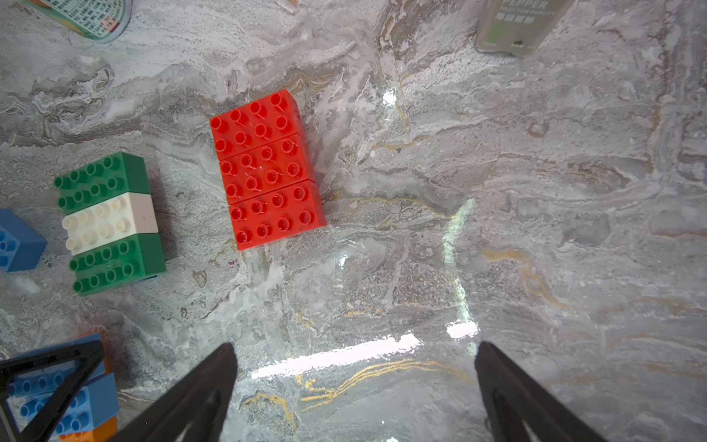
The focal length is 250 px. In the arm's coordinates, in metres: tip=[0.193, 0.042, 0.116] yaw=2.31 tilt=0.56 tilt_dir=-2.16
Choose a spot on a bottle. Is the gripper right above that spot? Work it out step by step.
Bottle: pixel (97, 19)
Where the gripper would land: (375, 294)
Error right in the picture: about -0.255 m
Error up in the picture: about 0.228 m
Picture right, in the arm's axes = (cos(yaw), sin(yaw)) = (cos(2.31), sin(2.31)) = (-0.674, 0.739)
Picture up, in the arm's axes = (-sin(yaw), cos(yaw)) = (-0.739, -0.674)
Move = error right * picture right + error up * picture up = -0.255 * (-0.674, 0.739) + 0.228 * (-0.739, -0.674) = (0.003, -0.342) m
Goal = tip + move = (0.193, 0.042) + (0.003, -0.342) = (0.196, -0.300) m
Distance to move = sqrt(0.003^2 + (-0.342)^2) = 0.342 m
Lined up (within 0.02 m)? 0.342 >= 0.02, so no
